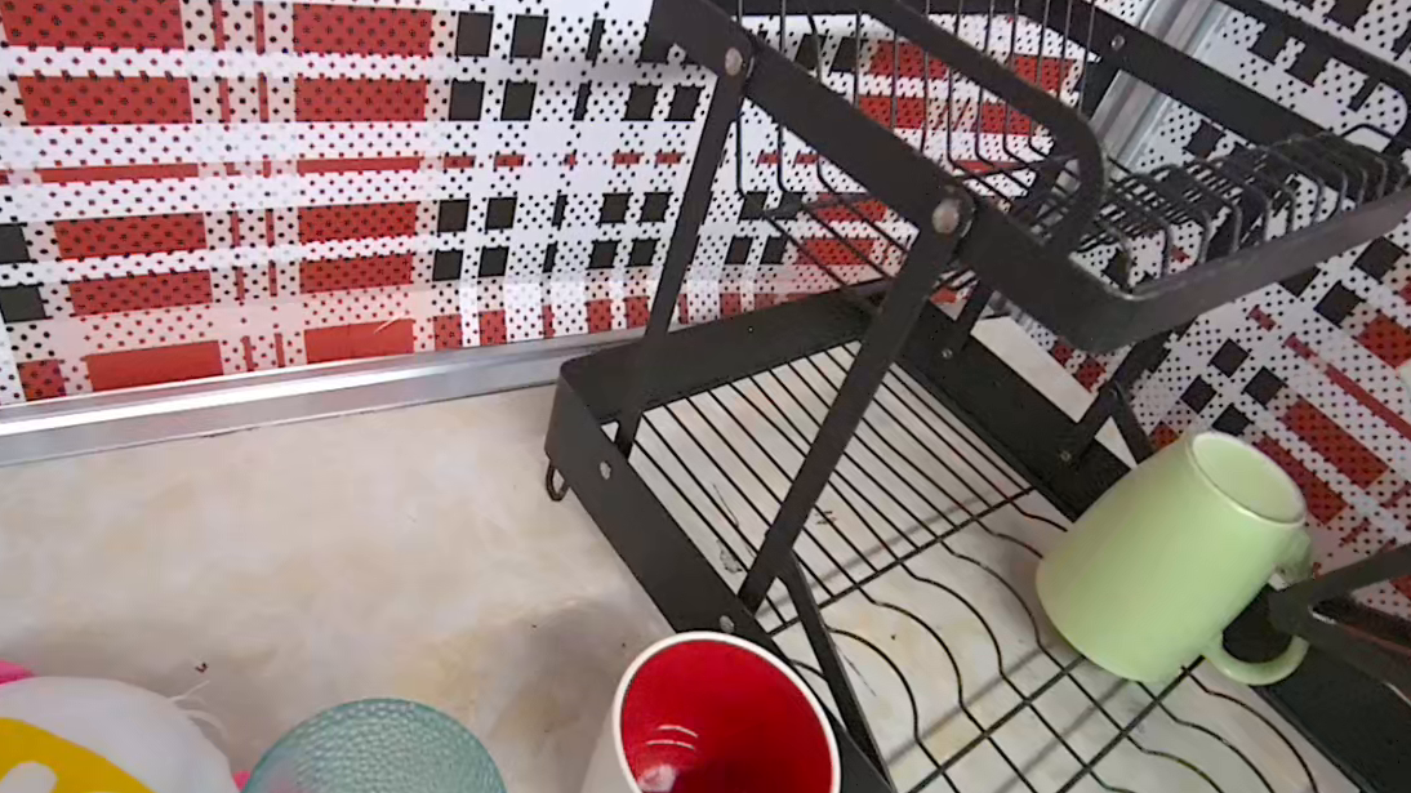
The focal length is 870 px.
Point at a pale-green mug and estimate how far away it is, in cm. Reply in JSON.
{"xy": [1173, 551], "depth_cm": 41.3}
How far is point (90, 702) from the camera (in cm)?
27.3
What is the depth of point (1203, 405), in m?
0.673
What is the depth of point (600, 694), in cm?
40.5
